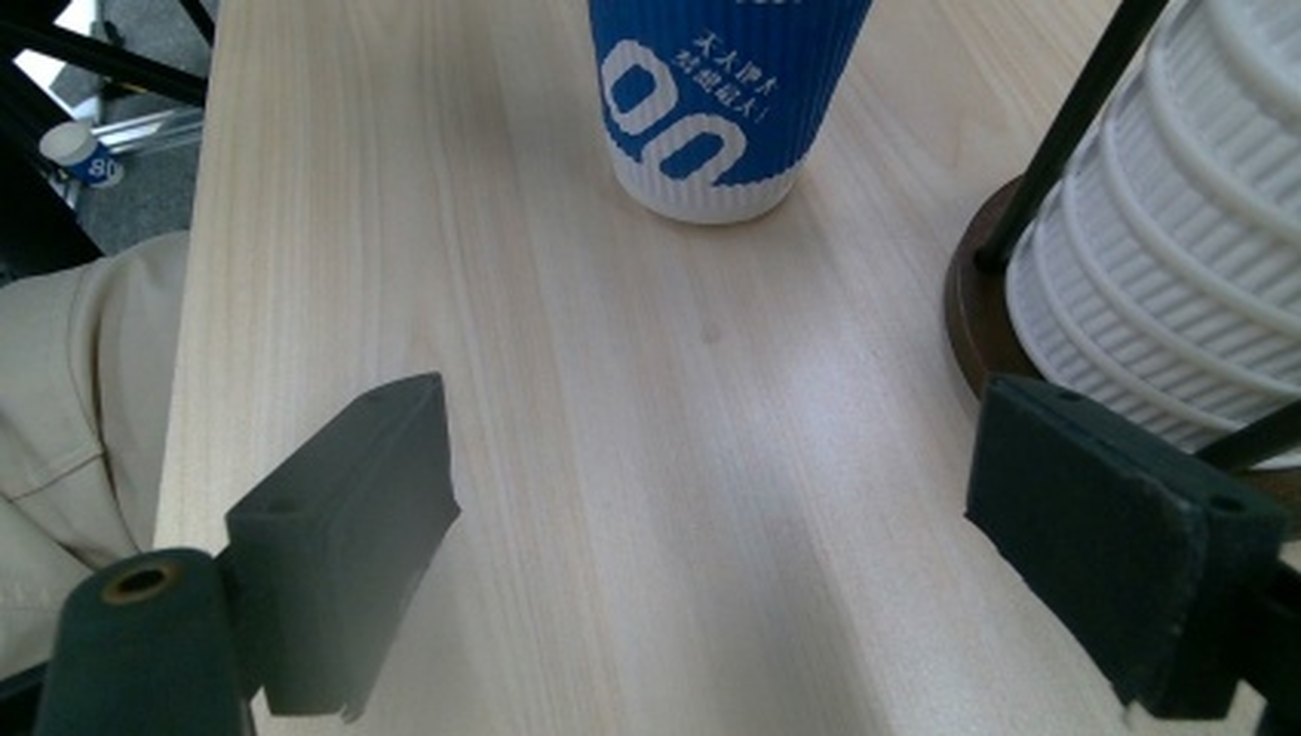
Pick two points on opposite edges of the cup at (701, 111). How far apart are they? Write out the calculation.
Physical size ≈ 5.7 cm
Edge pixels: (602, 111), (823, 111)
Size in the image = 823 − 602 = 221 px
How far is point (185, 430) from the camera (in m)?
0.178
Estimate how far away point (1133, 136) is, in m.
0.118
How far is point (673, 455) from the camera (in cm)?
16.6
